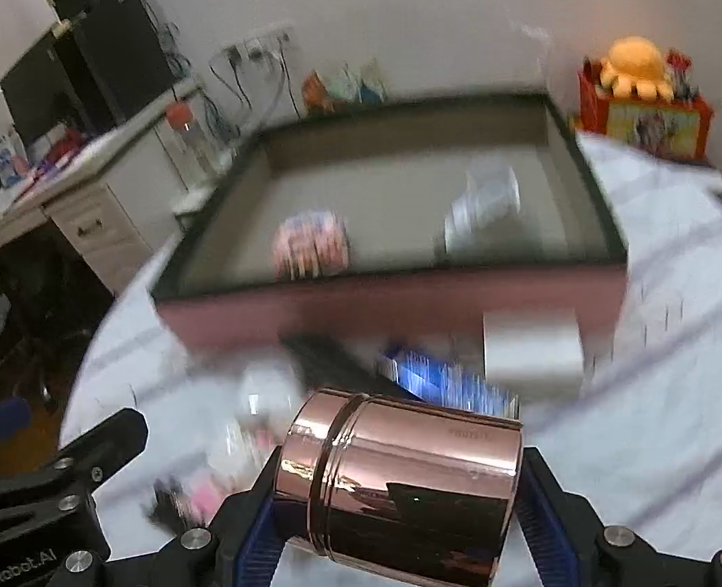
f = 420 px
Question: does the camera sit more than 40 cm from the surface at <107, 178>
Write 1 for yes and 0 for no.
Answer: 1

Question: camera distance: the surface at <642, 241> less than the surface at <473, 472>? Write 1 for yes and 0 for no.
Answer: 0

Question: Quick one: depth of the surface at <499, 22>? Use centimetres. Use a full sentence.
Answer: From the lens, the surface at <499, 22> is about 91.0 cm away.

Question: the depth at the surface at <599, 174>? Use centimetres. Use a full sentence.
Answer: Along the camera's viewing axis, the surface at <599, 174> is 30.6 cm out.

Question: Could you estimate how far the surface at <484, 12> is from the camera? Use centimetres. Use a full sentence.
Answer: The surface at <484, 12> appears at a camera distance of 90.2 cm.

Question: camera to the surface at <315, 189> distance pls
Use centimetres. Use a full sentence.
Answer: The camera is separated from the surface at <315, 189> by 38.3 cm.

